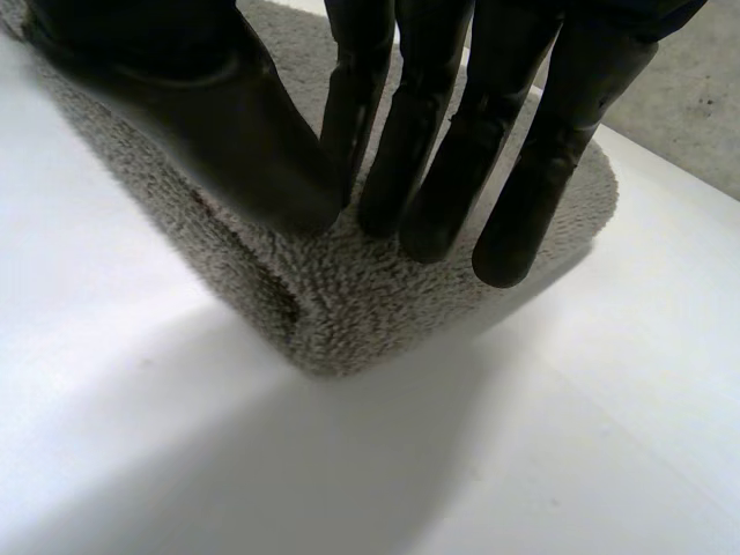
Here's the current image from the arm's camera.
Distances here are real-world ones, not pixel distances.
1. Judging from the image, how far is point (544,434) from point (708,431)? A rough figure will do.
about 83 mm
2. Point (544,434) vs point (710,221): is the first one nearer the camera?
yes
3. From where this photo was taken, how far away is point (93,256)? A rough figure will do.
about 145 mm
